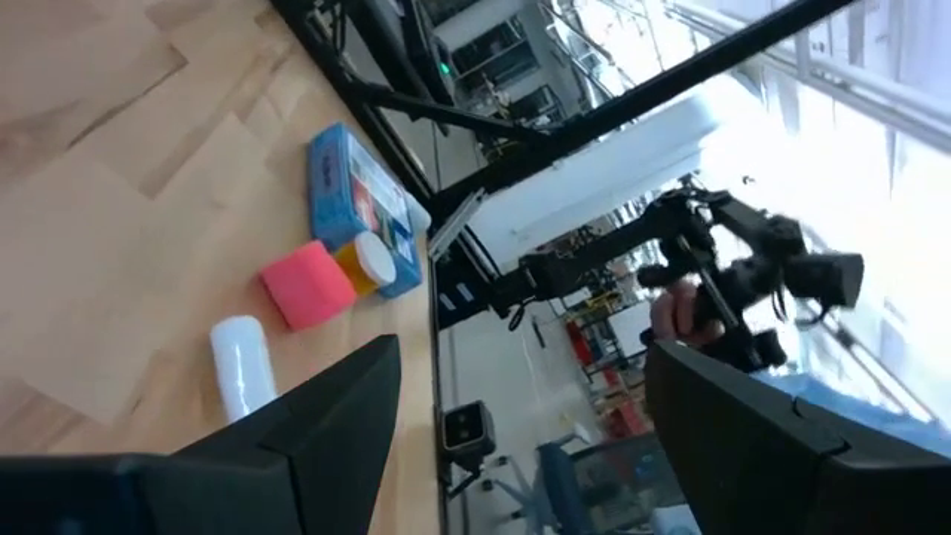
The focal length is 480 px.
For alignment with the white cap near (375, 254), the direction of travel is left.
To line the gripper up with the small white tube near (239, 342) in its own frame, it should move 16 cm to the left and 8 cm down.
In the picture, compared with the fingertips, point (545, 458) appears lower.
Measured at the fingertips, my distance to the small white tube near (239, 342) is 24 cm.
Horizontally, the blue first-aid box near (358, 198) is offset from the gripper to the left.
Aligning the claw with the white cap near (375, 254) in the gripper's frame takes 10 cm to the left and 7 cm down.
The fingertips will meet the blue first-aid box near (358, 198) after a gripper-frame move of 13 cm to the left, 4 cm down and 38 cm forward.
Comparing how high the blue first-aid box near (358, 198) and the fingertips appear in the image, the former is higher.
